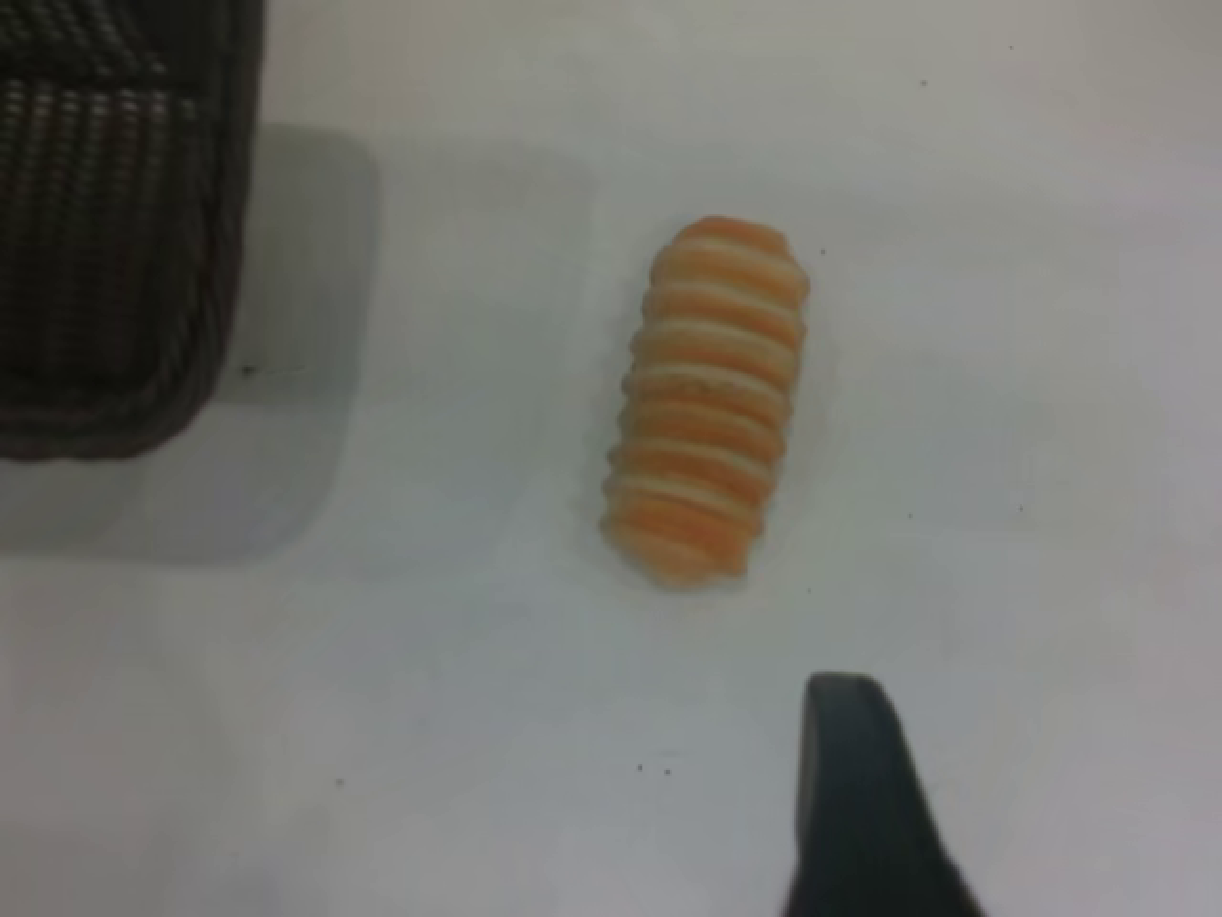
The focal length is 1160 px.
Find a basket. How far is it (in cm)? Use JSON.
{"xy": [115, 211], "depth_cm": 48.4}
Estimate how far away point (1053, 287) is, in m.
0.475
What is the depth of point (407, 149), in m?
0.523
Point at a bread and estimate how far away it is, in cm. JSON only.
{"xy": [705, 425], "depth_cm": 41.2}
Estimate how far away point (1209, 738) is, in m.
0.403
